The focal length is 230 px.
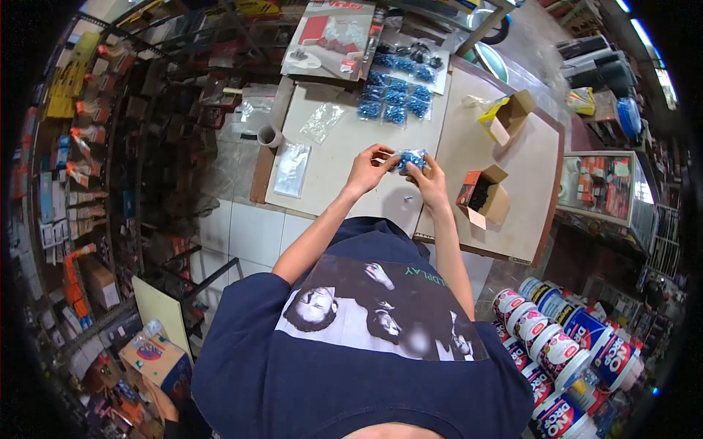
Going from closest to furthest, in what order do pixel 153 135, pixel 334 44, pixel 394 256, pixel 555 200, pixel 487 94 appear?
1. pixel 394 256
2. pixel 334 44
3. pixel 487 94
4. pixel 555 200
5. pixel 153 135

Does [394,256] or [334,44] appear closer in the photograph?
[394,256]

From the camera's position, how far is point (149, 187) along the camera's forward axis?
1.139 metres

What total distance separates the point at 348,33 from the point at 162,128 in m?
1.525

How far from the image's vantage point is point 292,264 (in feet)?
1.273

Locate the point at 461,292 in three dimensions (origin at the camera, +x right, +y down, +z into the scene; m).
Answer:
(0.217, 0.148, 0.398)

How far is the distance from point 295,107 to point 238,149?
949 millimetres

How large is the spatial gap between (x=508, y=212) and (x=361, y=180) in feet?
1.988

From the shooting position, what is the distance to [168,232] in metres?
1.218

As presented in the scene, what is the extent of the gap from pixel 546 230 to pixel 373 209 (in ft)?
2.608

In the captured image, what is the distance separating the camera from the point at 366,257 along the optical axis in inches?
14.67

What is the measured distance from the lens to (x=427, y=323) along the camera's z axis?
0.243 m

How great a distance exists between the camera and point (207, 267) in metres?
1.483

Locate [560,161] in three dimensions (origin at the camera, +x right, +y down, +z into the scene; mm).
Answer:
(930, -259, 657)

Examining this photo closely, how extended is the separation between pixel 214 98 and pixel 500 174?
5.537 ft

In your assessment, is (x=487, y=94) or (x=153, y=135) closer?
(x=487, y=94)

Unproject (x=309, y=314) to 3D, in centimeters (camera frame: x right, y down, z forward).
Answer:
(-4.7, 10.3, 22.5)

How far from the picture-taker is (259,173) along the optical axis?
0.636m

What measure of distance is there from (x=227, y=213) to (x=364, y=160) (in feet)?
4.398

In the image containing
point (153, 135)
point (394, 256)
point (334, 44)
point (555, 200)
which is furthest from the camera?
point (153, 135)

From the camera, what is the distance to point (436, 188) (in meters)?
0.442

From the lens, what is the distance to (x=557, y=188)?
2.250 feet

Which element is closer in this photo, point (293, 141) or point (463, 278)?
point (463, 278)
